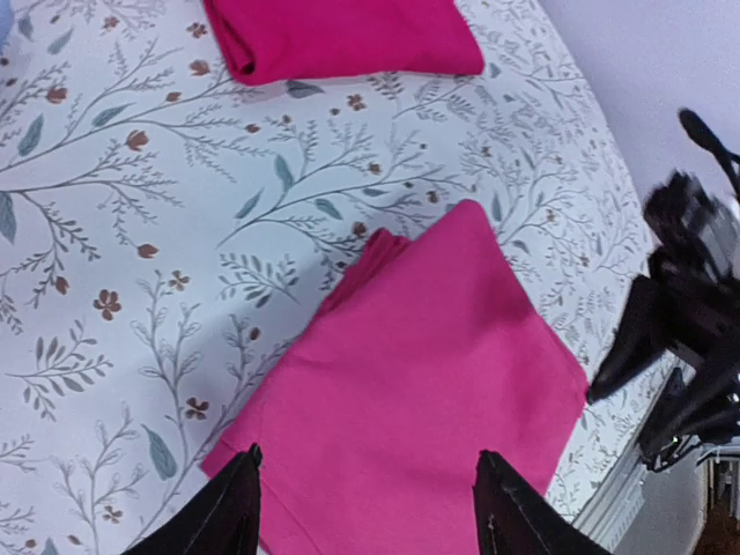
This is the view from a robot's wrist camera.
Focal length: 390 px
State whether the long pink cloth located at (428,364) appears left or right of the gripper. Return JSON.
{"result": "right"}

